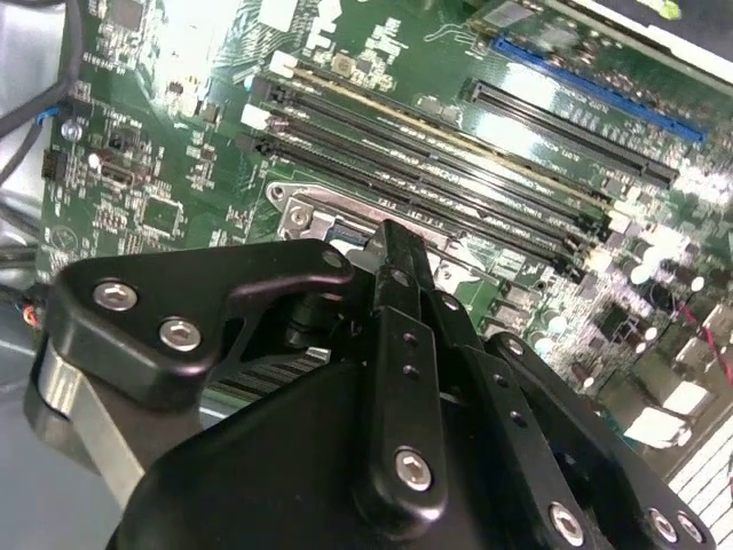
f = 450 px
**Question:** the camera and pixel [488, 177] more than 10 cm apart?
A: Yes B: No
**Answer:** A

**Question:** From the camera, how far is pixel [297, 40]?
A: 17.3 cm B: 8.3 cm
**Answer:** A

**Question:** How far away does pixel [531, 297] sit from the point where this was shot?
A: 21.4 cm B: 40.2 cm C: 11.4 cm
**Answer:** A

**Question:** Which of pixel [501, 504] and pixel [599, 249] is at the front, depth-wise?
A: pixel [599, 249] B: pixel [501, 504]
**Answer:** B

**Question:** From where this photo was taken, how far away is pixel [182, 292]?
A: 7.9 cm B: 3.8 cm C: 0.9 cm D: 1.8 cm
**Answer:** A

